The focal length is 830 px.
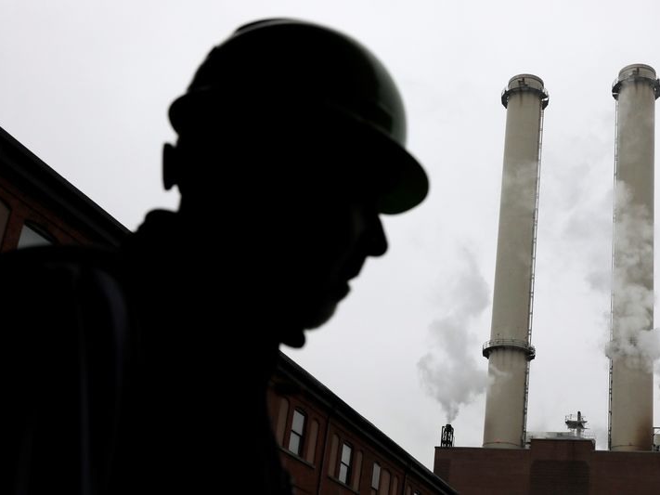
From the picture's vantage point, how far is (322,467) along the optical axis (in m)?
30.2

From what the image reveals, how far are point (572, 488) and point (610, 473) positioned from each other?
85.7 inches

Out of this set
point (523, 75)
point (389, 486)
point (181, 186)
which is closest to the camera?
point (181, 186)

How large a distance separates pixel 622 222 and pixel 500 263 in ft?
24.6

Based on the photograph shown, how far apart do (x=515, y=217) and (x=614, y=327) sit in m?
8.64

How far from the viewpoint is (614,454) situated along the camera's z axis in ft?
145

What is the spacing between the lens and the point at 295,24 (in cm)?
144

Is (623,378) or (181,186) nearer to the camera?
(181,186)

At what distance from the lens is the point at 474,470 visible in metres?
46.1

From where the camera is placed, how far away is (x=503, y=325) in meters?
47.9

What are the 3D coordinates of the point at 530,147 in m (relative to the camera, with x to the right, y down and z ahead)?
(12.44, -6.22, 51.06)

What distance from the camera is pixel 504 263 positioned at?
4916cm

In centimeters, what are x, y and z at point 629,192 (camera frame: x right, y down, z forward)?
(1784, -326, 4883)

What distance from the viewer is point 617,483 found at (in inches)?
1714

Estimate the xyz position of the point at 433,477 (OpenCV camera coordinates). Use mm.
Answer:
(5144, 11388, 40787)

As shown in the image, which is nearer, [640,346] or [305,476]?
[305,476]

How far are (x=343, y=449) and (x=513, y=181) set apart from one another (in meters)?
24.2

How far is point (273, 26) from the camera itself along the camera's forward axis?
1.45 metres

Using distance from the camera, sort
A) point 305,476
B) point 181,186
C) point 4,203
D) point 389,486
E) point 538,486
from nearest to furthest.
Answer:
point 181,186 → point 4,203 → point 305,476 → point 389,486 → point 538,486

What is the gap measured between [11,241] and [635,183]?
3998 centimetres

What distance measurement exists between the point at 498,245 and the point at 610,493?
15339 mm

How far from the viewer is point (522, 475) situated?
148ft
